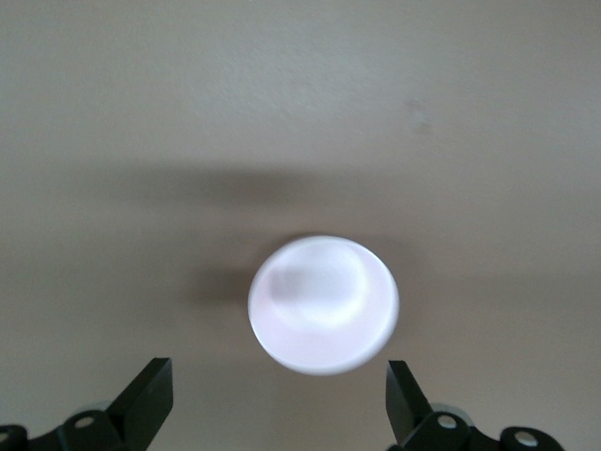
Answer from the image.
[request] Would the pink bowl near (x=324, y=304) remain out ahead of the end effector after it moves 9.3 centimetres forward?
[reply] yes
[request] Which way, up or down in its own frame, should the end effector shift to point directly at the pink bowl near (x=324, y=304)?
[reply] down
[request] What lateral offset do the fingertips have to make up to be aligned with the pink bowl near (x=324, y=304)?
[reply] right: 0.030 metres
